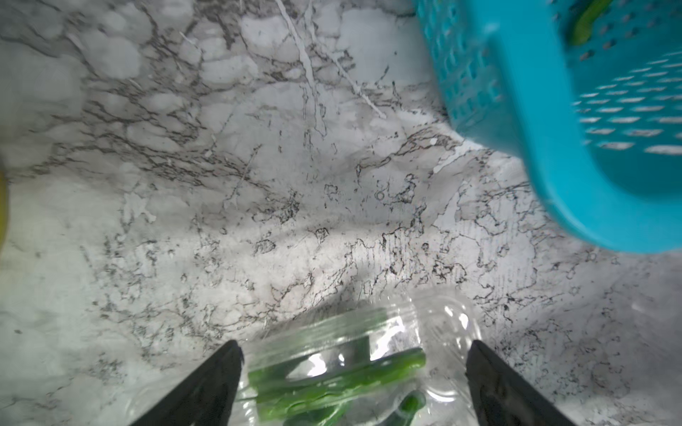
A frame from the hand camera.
(1) Relative to my fingertips, how far to the side is the teal basket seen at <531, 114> in m? Just the number. Positive means right.
Solution: 0.041
(2) How far does the arm still need to advance before the fingertips are even with the container seen at <425, 323> in m? Just the number.
Solution: 0.058
(3) What up/down adjustment of the end effector, in its own frame, centers it on the teal basket in m? Just the number. Count down as positive.
Solution: -0.083
(4) left/right distance from the fingertips to the container seen at <425, 323>
(Unit: m) Just the number. Use signs: + is right.
Solution: 0.056
